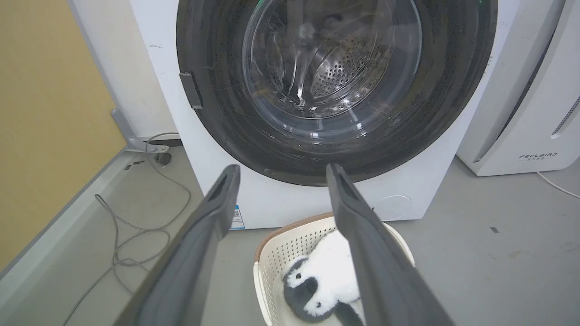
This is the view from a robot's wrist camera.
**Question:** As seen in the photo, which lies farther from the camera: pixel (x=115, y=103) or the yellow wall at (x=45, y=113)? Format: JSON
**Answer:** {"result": "pixel (x=115, y=103)"}

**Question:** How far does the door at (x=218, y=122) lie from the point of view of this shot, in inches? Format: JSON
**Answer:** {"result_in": 15.9}

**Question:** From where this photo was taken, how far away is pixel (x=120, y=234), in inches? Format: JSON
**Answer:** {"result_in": 28.3}

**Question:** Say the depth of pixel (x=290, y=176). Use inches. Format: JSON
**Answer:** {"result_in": 18.7}

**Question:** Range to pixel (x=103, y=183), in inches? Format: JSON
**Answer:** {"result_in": 35.3}

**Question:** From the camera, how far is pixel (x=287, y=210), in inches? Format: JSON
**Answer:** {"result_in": 23.7}

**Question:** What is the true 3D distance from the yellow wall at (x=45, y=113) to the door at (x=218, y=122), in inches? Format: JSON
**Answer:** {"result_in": 27.6}

